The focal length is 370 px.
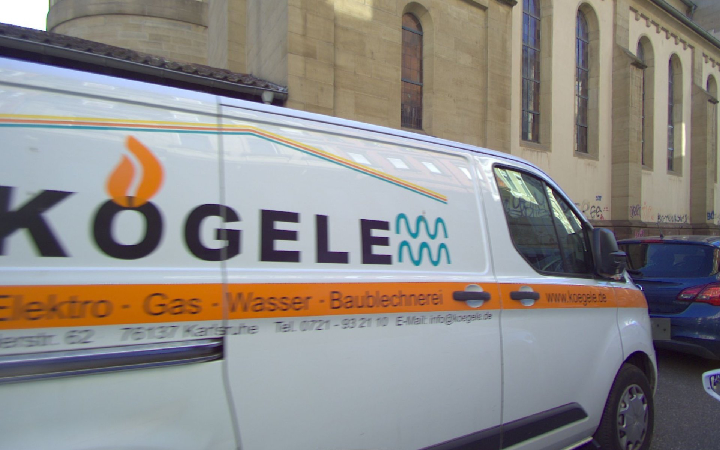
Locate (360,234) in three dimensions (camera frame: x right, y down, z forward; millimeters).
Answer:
(-9, 27, 1442)

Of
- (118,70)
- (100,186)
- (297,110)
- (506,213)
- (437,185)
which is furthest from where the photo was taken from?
(506,213)

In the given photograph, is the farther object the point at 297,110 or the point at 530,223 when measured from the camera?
the point at 530,223

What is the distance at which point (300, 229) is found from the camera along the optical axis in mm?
1116

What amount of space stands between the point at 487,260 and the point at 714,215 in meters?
21.1

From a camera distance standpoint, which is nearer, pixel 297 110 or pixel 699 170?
pixel 297 110

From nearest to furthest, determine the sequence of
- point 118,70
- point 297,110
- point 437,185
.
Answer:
1. point 118,70
2. point 297,110
3. point 437,185

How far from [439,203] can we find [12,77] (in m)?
1.43

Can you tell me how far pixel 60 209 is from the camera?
3.44 ft

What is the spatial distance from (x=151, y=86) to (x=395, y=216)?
0.96 meters

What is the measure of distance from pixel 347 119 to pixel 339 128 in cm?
10

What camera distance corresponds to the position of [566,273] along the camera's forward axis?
81.1 inches

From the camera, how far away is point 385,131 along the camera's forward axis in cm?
145

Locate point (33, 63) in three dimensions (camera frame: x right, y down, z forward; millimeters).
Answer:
(-924, -442, 1036)

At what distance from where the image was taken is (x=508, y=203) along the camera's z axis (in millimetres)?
1909

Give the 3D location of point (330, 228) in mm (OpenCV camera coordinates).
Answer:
(-104, 2, 1178)

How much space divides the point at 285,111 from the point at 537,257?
1446 millimetres

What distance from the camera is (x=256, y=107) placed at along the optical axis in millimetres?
1167

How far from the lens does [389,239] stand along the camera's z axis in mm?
1449

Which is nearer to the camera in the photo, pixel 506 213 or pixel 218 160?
pixel 218 160

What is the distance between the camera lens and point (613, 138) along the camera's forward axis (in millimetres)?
11574

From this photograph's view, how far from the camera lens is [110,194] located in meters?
1.10

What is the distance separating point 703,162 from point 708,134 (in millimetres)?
1164
